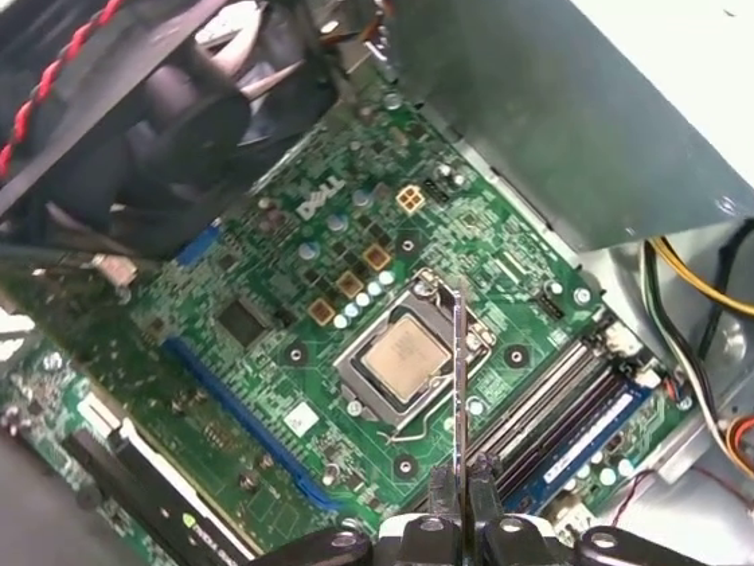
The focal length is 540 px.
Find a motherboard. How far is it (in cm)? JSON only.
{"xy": [266, 374], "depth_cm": 25.5}
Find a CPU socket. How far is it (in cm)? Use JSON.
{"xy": [395, 367], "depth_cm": 25.1}
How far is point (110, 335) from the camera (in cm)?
21.1
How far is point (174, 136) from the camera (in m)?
0.145
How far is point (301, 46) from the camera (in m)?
0.169
